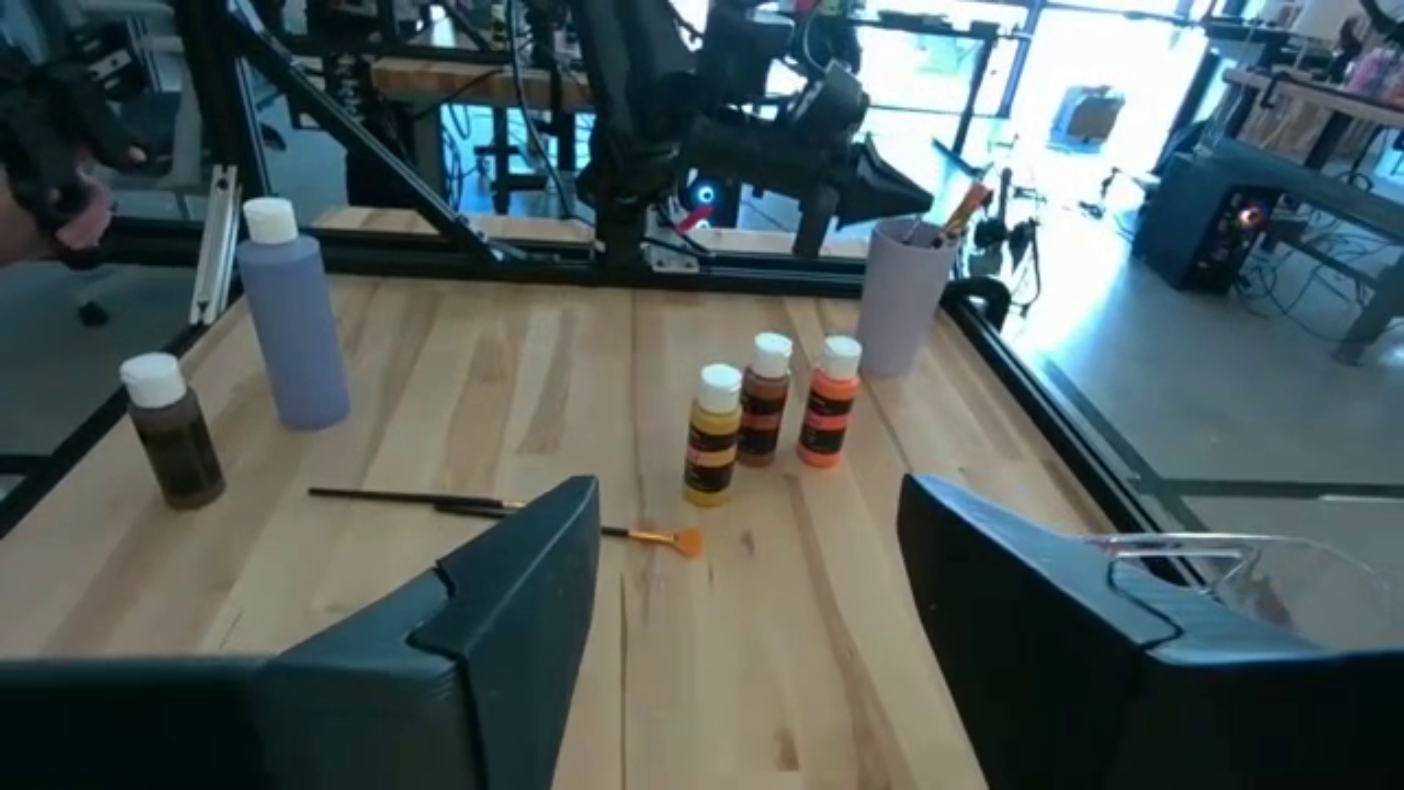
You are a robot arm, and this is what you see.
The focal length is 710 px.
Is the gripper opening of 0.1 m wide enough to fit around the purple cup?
Yes

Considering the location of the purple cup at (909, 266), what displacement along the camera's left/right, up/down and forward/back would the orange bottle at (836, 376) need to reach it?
Right by 0.082 m, up by 0.095 m, forward by 0.101 m

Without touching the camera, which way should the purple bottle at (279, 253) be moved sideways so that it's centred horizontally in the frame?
Right

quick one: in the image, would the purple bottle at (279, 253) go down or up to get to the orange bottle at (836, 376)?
Down

